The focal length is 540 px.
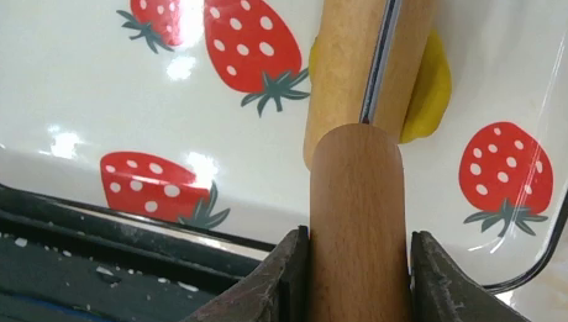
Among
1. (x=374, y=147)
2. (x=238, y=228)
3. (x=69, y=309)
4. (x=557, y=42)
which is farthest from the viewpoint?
(x=69, y=309)

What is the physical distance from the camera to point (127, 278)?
391 millimetres

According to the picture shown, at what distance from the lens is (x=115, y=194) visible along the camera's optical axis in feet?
1.131

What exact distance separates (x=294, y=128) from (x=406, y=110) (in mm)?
71

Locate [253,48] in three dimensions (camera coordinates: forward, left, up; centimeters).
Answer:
(25.6, 1.3, 5.2)

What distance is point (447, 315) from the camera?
0.084 metres

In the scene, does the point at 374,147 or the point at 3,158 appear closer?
the point at 374,147

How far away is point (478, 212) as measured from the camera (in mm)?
260

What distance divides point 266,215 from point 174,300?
11.8 cm

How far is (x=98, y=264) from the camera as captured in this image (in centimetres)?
39.3

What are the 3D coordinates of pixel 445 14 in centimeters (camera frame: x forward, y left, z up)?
(21.4, -6.7, 6.1)

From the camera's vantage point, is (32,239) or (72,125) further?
(32,239)

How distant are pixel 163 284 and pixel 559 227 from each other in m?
0.259

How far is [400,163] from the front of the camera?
162 mm

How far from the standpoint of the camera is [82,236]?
1.290ft

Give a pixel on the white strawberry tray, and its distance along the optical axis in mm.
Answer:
[15, 52], 310 mm

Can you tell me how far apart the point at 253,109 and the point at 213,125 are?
0.090ft

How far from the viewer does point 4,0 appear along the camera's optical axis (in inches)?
11.56
